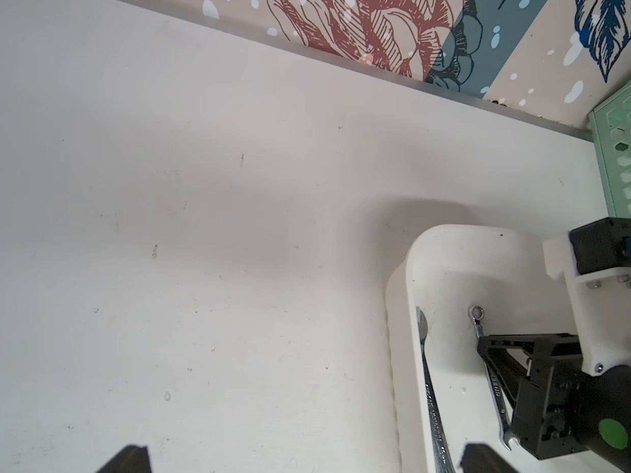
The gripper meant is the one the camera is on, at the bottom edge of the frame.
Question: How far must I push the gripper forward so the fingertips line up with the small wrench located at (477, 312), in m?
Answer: Approximately 0.22 metres.

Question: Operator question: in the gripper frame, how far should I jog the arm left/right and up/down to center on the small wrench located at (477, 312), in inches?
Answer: It's 7 inches to the right and 4 inches down in the gripper's frame.

